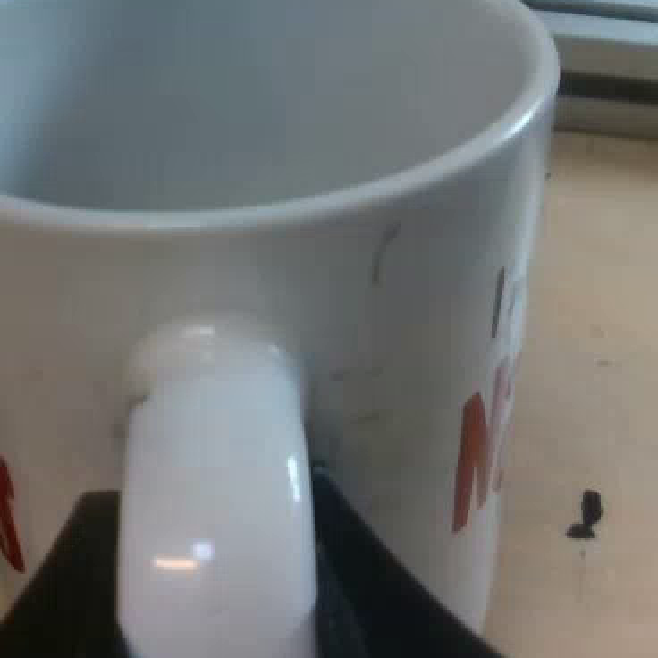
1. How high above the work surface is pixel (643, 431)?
0.0 cm
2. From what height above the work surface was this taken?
19.2 cm
